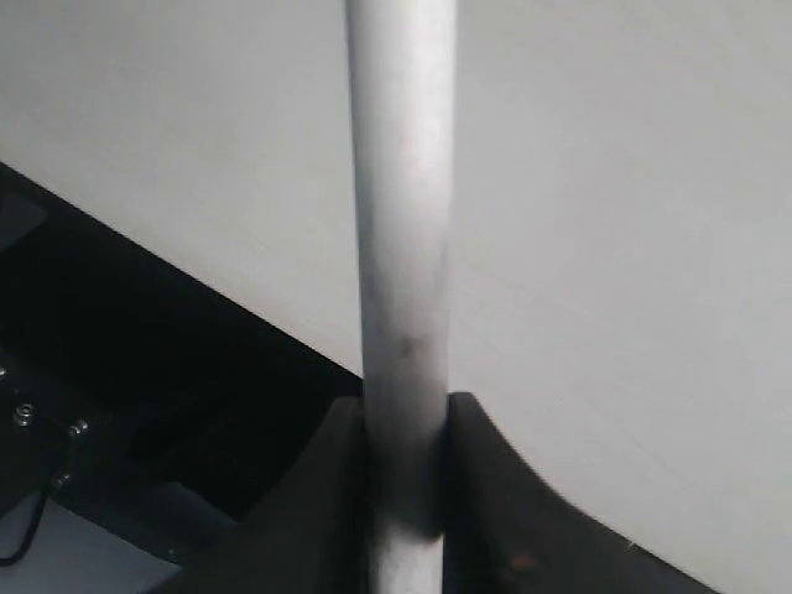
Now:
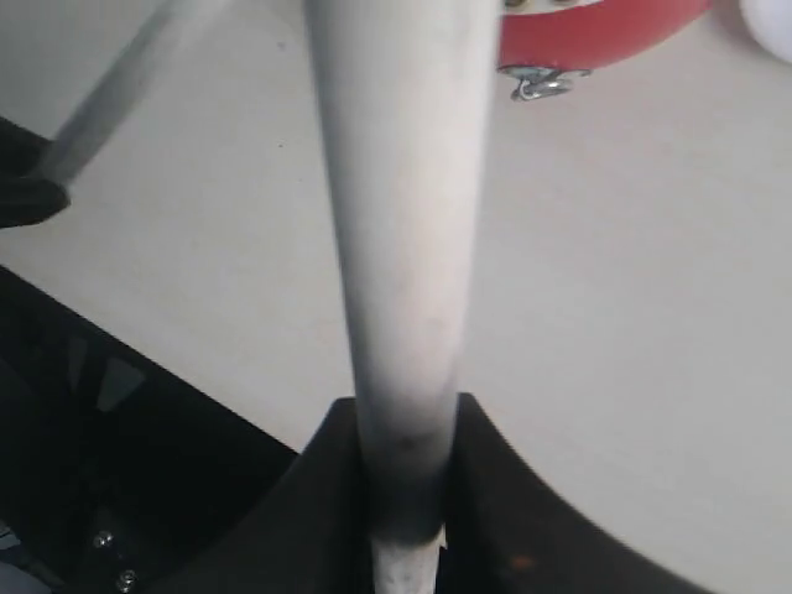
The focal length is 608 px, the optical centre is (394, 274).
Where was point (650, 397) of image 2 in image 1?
[591, 230]
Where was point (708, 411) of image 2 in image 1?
[650, 245]
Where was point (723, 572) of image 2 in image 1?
[643, 406]
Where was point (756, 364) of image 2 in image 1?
[709, 194]
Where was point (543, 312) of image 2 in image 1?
[485, 134]
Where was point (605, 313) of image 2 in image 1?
[554, 136]
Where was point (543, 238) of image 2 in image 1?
[492, 42]
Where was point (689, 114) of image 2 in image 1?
out of view
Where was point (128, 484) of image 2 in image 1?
[23, 321]
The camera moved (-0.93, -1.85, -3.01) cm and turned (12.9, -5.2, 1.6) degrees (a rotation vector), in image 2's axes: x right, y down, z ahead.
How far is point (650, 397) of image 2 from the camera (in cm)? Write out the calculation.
In image 1: (591, 230)
Lens distortion: small
With the camera's turn undone = (591, 230) rotated by (-12.9, 5.2, -1.6) degrees = (657, 362)
Disparity in y = 362 - 397 = -35 px
Pixels from centre = 362 - 274 = 88 px
Depth = (focal length * move down - pixels from centre * move ahead) / disparity = (608 * (-1.85) - 88 * (-3.01)) / (-35) = (-1124.8 - (-264.88)) / (-35) = -859.92 / (-35) = 24.6 cm
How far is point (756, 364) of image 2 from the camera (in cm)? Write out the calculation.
In image 1: (709, 194)
Lens distortion: small
With the camera's turn undone = (709, 194) rotated by (-12.9, 5.2, -1.6) degrees = (780, 321)
Disparity in y = 321 - 364 = -43 px
Pixels from centre = 321 - 274 = 47 px
Depth = (focal length * move down - pixels from centre * move ahead) / disparity = (608 * (-1.85) - 47 * (-3.01)) / (-43) = (-1124.8 - (-141.47)) / (-43) = -983.33 / (-43) = 22.9 cm
